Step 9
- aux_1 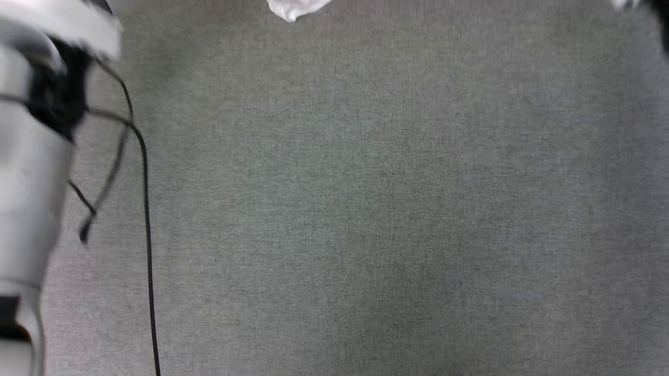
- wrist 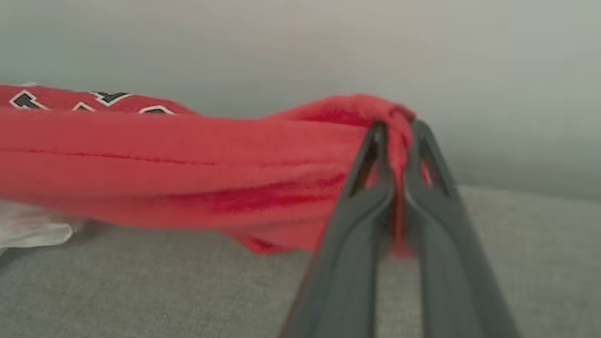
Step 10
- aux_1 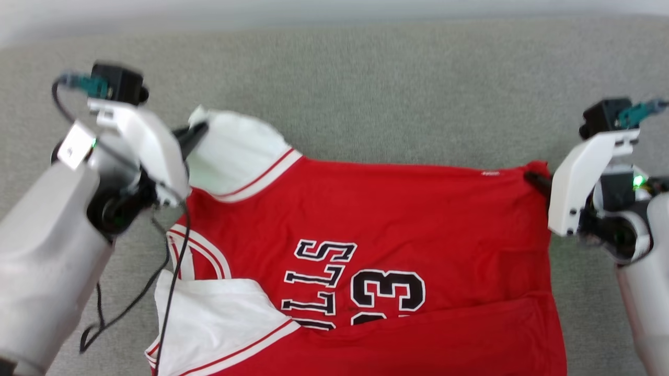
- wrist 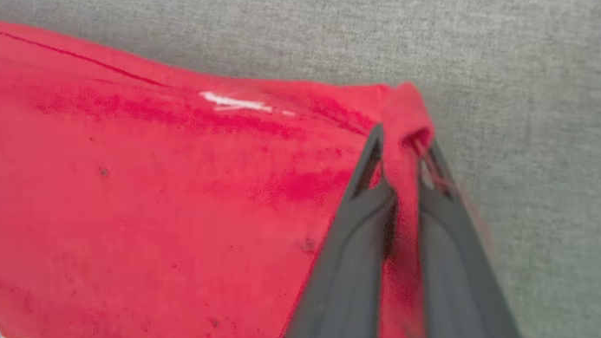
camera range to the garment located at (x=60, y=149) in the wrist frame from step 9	17 cm
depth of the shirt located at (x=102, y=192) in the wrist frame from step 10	18 cm
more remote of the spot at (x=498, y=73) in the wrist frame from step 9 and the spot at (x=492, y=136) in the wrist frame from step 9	the spot at (x=492, y=136) in the wrist frame from step 9
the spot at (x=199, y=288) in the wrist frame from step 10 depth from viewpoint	17 cm
